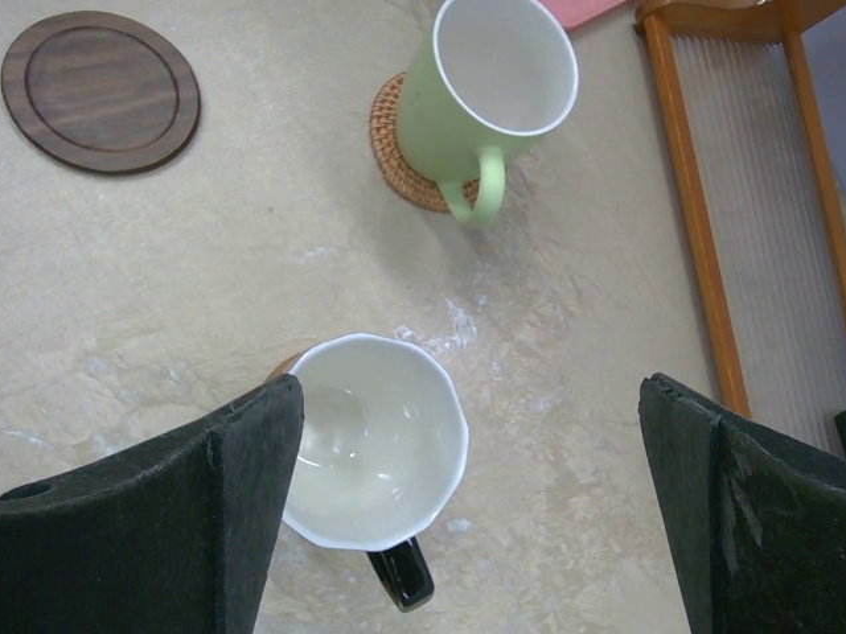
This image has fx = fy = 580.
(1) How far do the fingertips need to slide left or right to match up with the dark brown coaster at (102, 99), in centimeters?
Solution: 19.7 cm left, roughly.
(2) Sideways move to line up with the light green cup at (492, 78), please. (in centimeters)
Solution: It comes to 1.0 cm right.
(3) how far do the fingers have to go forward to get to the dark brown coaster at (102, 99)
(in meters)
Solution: Approx. 0.200 m.
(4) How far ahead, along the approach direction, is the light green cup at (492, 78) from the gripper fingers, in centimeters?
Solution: 23.8 cm from the fingertips.
